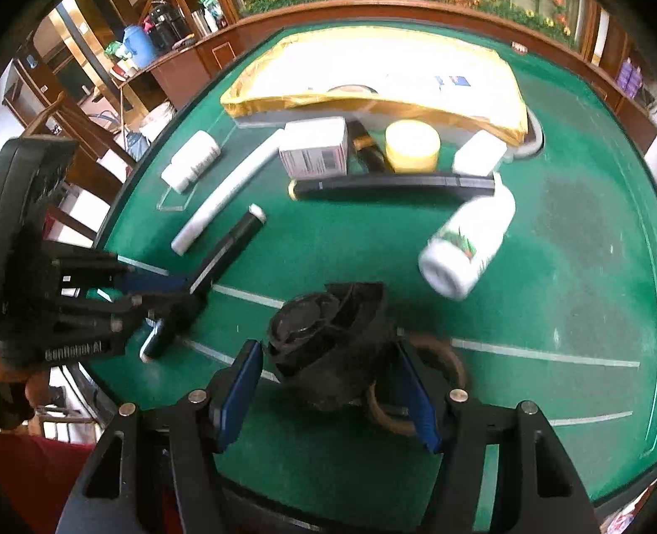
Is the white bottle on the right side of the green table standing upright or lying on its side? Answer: The white bottle is lying on its side.
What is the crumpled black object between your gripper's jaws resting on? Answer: The green table top
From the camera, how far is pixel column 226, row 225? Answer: Relative to the camera, pixel column 226, row 225 sits at a depth of 18.8 centimetres.
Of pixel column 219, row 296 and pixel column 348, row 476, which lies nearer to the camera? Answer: Between pixel column 219, row 296 and pixel column 348, row 476, the one closer to the camera is pixel column 348, row 476.
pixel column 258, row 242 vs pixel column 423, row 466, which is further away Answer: Of pixel column 258, row 242 and pixel column 423, row 466, the one with the larger depth is pixel column 258, row 242.
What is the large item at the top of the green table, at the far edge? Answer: It is a shiny package with a gold-yellow border and a pale, glare-covered middle.
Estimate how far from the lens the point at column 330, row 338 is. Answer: The point at column 330, row 338 sits 10.3 centimetres from the camera.
